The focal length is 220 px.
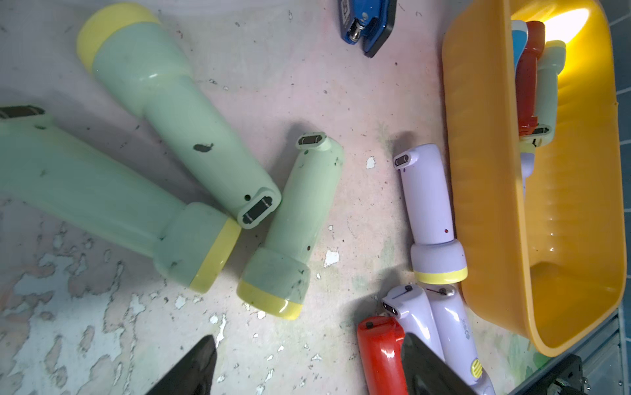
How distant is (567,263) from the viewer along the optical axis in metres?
0.32

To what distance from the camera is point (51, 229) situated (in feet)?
0.41

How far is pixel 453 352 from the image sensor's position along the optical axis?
8.12 inches

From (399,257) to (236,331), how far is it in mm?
163

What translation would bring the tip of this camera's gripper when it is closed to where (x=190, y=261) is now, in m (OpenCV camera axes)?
(-0.060, -0.027, 0.018)

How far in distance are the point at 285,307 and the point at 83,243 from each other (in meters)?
0.12

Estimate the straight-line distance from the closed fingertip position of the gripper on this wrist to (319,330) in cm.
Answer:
10.6

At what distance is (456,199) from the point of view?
0.24 m

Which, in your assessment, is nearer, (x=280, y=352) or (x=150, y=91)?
(x=150, y=91)

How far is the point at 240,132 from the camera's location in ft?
0.54

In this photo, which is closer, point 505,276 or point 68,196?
point 68,196

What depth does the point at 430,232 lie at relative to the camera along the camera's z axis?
20.2 cm

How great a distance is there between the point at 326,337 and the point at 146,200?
16.6 cm

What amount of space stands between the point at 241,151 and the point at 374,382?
197 millimetres

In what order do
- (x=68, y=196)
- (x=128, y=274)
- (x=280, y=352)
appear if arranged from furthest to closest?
1. (x=280, y=352)
2. (x=128, y=274)
3. (x=68, y=196)

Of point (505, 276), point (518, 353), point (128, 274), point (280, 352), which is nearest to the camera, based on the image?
point (128, 274)

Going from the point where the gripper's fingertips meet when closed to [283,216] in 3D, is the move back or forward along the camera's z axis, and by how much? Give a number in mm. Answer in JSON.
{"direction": "forward", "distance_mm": 50}

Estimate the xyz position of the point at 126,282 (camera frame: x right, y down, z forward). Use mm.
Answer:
(-114, 41, 138)

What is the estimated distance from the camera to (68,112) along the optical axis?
0.419 feet

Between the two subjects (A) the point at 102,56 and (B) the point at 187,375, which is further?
(A) the point at 102,56

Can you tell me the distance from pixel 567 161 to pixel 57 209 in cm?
53.0

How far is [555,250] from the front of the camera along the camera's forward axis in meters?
0.33

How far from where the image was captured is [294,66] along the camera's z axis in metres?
0.18

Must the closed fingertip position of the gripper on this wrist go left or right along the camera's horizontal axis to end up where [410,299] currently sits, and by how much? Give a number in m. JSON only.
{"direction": "right", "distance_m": 0.090}

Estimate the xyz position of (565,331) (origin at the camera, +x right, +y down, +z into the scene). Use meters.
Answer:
(0.271, 0.117, 0.232)

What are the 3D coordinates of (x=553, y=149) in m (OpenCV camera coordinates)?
(0.357, -0.085, 0.322)

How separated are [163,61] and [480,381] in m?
0.34
